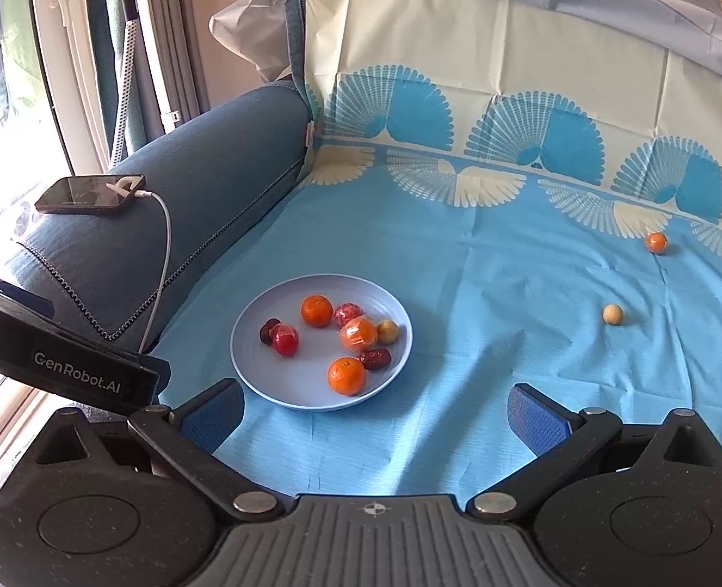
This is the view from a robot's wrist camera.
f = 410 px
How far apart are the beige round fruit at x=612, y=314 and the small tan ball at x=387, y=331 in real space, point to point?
287 millimetres
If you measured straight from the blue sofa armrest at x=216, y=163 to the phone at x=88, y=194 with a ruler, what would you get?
207 millimetres
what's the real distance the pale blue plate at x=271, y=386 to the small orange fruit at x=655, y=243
609 millimetres
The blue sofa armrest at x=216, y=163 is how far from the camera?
569 millimetres
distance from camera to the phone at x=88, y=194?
425 millimetres
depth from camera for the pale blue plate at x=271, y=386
407 millimetres
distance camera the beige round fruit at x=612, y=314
442 millimetres
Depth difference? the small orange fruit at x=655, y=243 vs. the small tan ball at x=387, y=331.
89 millimetres
